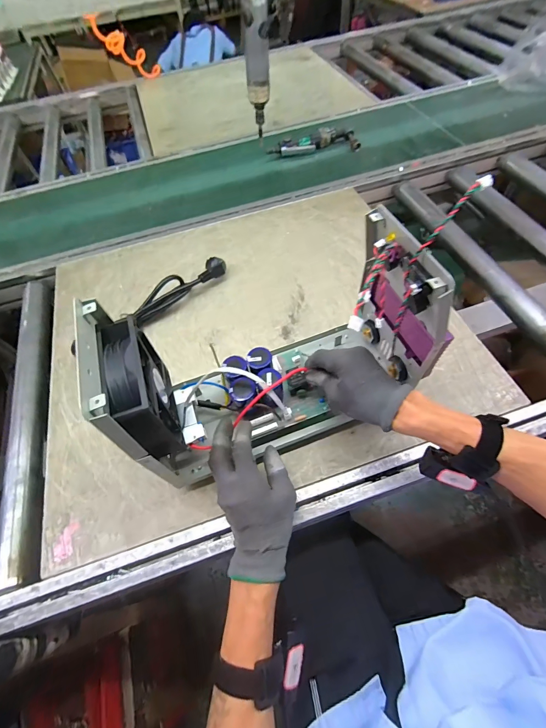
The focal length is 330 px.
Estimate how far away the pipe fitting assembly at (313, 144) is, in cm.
87.4
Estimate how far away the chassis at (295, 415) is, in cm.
39.9
